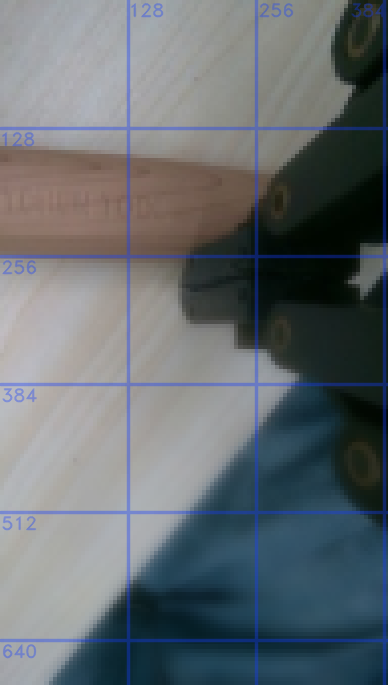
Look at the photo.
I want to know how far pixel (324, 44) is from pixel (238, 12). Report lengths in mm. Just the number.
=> 34
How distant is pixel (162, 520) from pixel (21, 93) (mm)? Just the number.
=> 149
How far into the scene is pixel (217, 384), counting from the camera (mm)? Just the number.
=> 145
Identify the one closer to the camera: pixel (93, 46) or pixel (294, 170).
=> pixel (294, 170)
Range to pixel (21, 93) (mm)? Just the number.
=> 113
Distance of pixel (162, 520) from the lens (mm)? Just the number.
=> 155
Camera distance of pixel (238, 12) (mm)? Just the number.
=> 116
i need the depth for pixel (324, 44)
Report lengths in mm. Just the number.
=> 131
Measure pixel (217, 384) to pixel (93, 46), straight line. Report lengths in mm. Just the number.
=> 111
